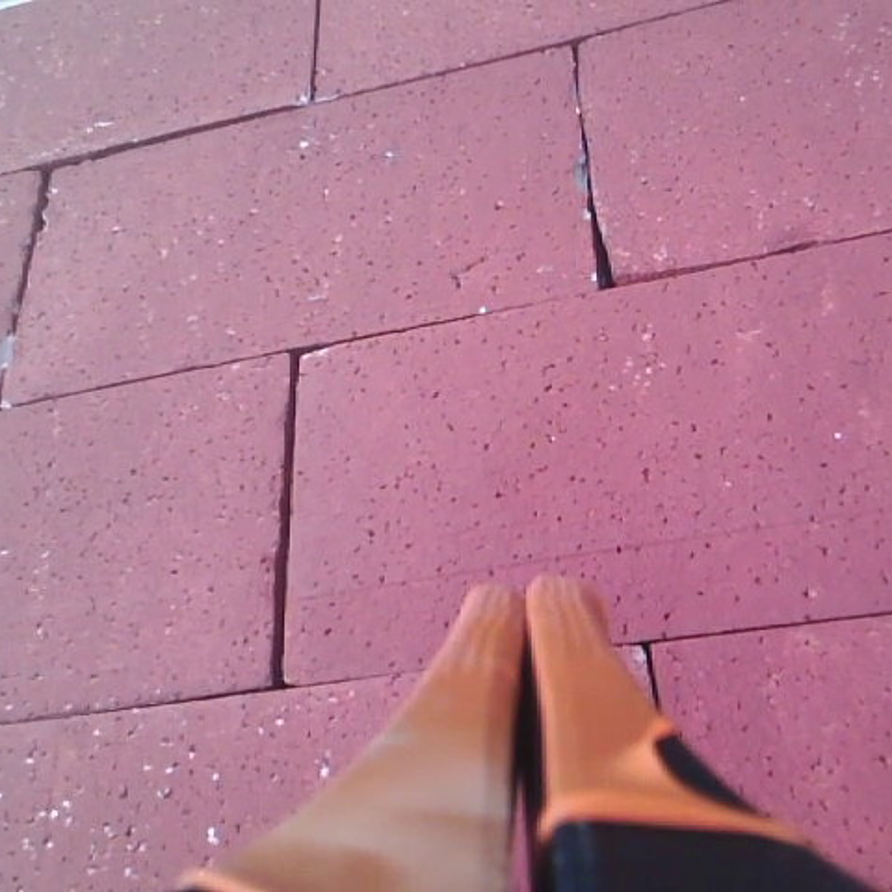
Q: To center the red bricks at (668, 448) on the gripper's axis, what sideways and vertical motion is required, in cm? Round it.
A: 4 cm to the right, then 4 cm down
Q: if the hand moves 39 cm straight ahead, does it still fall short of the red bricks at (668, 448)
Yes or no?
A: no
